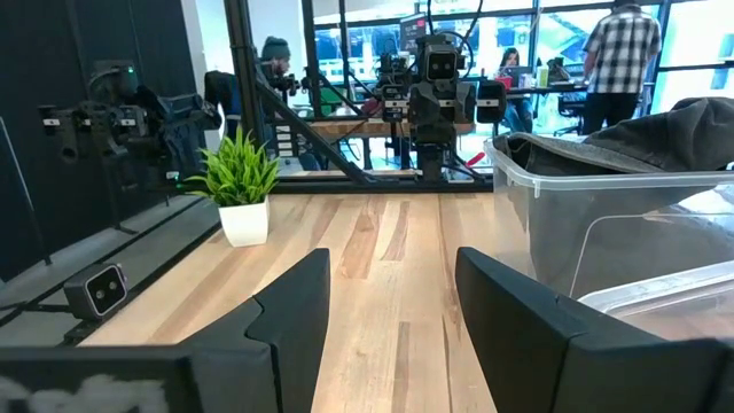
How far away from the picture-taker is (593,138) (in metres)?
0.384

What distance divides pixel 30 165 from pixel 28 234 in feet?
1.470

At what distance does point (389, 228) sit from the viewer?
0.613 meters

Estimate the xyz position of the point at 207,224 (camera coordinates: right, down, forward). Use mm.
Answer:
(-283, 30, 660)

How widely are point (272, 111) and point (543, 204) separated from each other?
635 millimetres

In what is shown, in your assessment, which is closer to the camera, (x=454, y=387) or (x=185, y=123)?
(x=454, y=387)

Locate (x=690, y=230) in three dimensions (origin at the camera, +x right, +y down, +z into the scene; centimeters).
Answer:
(29.5, 2.1, 33.6)

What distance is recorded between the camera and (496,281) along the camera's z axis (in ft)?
0.266

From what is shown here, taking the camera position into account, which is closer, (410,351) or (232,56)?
(410,351)

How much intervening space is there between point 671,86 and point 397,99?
5.492m

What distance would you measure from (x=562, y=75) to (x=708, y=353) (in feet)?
17.474

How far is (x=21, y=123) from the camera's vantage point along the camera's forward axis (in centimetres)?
232.5

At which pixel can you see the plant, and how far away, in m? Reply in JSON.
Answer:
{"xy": [239, 188], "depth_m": 0.538}

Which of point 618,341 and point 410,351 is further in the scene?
point 410,351

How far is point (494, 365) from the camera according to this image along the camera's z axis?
8.3 cm

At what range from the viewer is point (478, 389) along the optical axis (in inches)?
11.78

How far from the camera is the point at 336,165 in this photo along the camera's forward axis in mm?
809

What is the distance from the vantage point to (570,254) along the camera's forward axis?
353 mm
